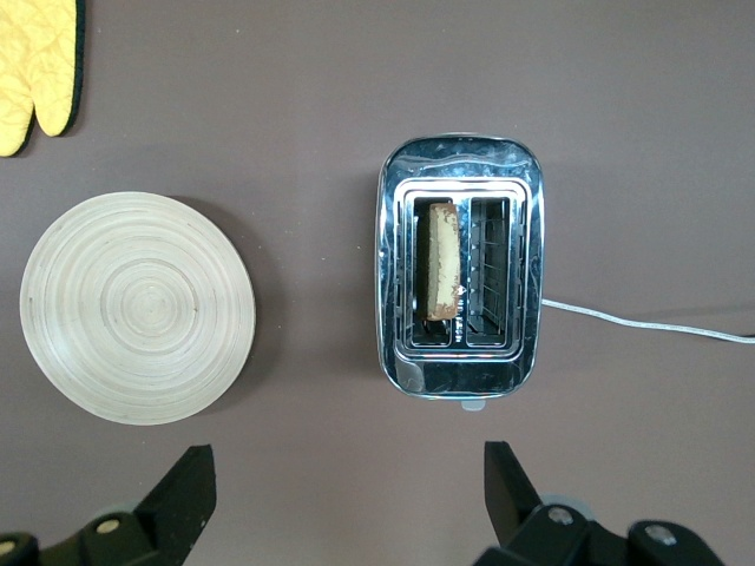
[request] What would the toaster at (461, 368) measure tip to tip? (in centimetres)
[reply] 24.9 centimetres, roughly.
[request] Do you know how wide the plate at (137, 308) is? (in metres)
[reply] Close to 0.302 metres.
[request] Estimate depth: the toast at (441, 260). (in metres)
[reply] 0.416 metres, roughly.
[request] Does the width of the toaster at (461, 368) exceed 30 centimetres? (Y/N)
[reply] N
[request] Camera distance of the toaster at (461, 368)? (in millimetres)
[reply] That's 438 millimetres.
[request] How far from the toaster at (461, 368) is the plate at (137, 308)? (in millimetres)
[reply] My estimate is 442 millimetres.
